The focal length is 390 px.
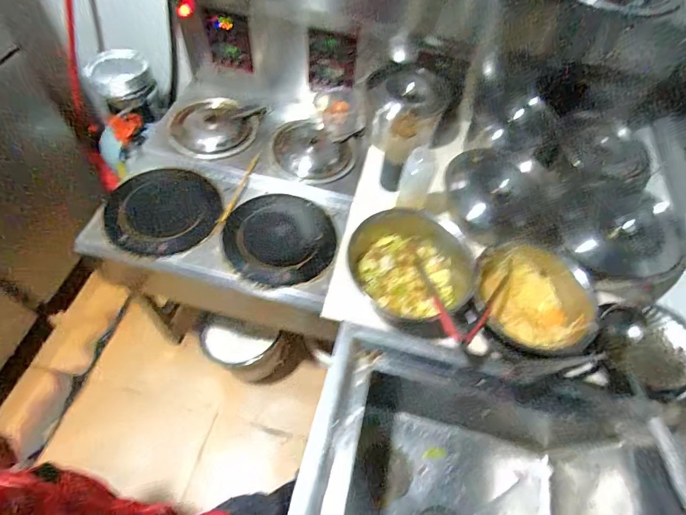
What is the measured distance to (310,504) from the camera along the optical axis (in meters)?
0.604

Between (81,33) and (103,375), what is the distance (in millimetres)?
1194

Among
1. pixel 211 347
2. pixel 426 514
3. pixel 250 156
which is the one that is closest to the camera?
pixel 426 514

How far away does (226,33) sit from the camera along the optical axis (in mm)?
1123

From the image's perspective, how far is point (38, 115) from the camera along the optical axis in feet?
4.769

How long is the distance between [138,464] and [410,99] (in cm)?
151.5

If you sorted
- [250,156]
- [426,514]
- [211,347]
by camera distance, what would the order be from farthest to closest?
[211,347] → [250,156] → [426,514]

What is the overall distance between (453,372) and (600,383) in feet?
0.996

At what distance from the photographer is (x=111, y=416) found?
1481 mm

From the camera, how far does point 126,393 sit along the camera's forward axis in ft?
4.935

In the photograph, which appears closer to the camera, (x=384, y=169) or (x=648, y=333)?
(x=648, y=333)

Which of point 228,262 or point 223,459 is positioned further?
point 223,459

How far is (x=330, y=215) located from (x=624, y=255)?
0.669 metres

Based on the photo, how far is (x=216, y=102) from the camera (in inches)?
47.90

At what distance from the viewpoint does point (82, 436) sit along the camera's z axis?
1.447 m

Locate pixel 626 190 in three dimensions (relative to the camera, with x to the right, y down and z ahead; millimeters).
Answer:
(657, -154, 913)

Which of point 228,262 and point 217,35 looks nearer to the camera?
point 228,262

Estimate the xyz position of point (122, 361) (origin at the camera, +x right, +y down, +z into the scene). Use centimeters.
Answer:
(-85.6, 40.5, 152.9)

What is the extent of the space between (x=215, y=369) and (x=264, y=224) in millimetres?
759

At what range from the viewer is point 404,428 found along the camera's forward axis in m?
0.904

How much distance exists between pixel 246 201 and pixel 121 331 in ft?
2.913

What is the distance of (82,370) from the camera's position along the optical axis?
60.09 inches

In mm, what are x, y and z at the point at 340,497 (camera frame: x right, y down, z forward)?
(-4, 371, 609)
